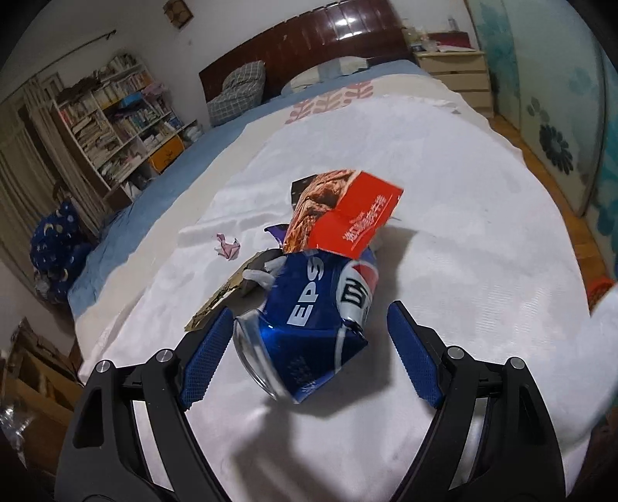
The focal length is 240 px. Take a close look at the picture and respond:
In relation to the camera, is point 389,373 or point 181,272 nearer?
point 389,373

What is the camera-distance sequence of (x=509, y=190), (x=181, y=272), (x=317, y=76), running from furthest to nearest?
1. (x=317, y=76)
2. (x=181, y=272)
3. (x=509, y=190)

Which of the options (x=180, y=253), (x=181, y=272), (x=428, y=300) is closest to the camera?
(x=428, y=300)

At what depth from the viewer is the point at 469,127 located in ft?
0.845

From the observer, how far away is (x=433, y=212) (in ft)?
0.613

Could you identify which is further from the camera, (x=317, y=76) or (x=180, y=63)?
(x=180, y=63)

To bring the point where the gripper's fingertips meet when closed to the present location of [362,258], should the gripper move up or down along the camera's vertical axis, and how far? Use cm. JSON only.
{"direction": "up", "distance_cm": 2.9}

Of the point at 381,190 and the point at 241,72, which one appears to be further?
the point at 241,72

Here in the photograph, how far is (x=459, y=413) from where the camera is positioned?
0.044m

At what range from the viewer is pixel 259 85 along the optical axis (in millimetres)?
1520

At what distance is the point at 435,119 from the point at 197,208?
515mm

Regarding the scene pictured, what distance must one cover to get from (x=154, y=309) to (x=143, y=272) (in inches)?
6.77

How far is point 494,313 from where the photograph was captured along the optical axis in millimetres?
104

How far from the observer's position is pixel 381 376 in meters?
0.105

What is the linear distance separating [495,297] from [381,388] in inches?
3.41

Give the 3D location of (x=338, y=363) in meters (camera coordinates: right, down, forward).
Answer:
(0.011, 0.047, 0.089)

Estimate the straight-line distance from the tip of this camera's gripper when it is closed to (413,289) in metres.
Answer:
0.066

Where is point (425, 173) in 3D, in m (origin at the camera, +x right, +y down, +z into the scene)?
(0.128, -0.083, 0.233)

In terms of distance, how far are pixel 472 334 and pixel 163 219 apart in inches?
27.29

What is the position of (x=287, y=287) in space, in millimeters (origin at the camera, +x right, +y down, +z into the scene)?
(-11, 19, 115)

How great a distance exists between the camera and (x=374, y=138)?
350 millimetres

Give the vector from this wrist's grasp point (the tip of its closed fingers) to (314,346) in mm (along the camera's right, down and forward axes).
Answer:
(2, 5, -41)

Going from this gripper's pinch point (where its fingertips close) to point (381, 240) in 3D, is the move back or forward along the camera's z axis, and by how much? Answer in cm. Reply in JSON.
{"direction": "forward", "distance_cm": 4.8}

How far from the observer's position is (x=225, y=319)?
0.101 m

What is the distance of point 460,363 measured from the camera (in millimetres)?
63

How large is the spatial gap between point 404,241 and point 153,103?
2.930 meters

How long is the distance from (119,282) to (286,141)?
531mm
